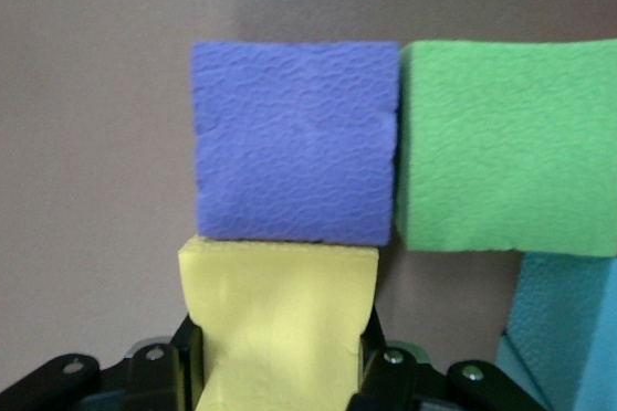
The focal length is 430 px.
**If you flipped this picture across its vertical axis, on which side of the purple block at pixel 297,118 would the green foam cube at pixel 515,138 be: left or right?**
left

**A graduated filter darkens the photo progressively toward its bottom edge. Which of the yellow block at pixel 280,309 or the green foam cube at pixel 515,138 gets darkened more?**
the yellow block

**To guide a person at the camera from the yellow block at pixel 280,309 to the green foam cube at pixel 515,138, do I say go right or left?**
right

